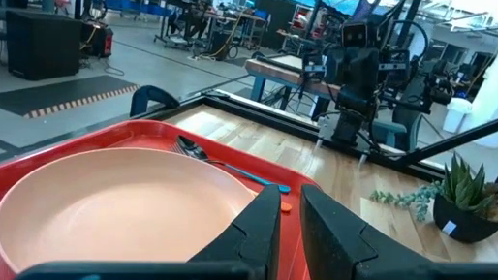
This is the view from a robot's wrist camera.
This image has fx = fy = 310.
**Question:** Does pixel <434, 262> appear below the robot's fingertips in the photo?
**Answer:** Yes

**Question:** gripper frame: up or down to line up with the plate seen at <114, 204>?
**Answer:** Down

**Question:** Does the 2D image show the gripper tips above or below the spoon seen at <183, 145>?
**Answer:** Below

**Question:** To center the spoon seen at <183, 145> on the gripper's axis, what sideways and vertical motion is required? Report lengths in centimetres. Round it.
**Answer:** Left 14 cm and down 12 cm

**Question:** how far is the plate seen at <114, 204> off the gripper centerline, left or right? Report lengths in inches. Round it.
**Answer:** Left 7 in

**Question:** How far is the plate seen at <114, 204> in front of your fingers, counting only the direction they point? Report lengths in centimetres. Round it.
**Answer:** 21 cm

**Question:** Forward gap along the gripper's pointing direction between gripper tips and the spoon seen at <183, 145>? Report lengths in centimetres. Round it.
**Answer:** 38 cm

